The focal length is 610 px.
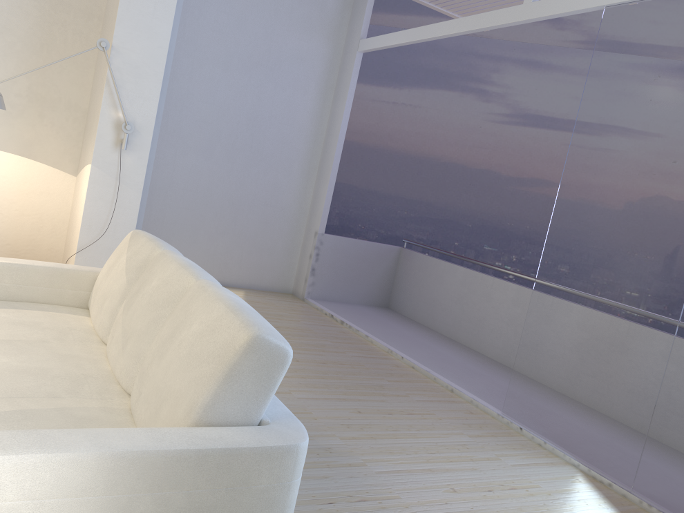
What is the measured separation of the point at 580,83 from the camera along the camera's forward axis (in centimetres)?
887

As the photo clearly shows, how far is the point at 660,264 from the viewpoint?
3305 mm

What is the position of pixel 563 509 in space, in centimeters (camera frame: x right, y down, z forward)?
(107, 122, 296)

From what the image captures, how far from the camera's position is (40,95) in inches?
174

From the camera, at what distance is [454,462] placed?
127 inches

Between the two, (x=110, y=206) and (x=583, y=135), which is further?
(x=110, y=206)

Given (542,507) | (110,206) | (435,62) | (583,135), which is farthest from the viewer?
(435,62)

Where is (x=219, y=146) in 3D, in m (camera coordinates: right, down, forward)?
(-1.26, -1.13, 6.32)

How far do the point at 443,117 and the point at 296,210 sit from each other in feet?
12.5

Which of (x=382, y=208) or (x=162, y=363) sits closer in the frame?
(x=162, y=363)

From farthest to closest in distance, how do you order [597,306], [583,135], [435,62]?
[435,62] → [583,135] → [597,306]

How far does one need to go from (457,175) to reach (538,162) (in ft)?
3.95

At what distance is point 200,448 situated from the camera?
152cm

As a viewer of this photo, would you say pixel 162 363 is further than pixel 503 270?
No

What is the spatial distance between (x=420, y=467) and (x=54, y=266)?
213 cm

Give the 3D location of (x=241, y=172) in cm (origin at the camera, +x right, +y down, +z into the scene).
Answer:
(-106, -88, 648)

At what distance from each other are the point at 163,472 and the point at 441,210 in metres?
8.47

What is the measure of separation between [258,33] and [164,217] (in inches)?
83.2

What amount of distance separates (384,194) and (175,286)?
25.7ft

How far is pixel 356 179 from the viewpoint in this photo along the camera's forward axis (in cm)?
1010

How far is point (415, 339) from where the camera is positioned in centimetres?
588

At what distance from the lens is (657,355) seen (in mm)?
3252

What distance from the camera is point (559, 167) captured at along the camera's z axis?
899cm
